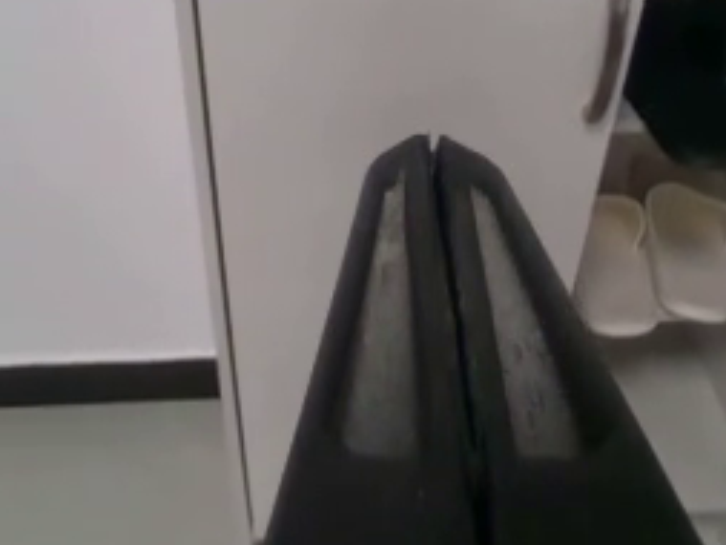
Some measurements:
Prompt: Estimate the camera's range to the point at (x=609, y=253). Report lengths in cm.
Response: 78.8

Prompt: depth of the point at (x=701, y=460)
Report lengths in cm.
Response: 90.9

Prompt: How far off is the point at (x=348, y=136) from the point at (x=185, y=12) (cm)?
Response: 11.4

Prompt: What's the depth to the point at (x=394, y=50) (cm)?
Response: 46.9

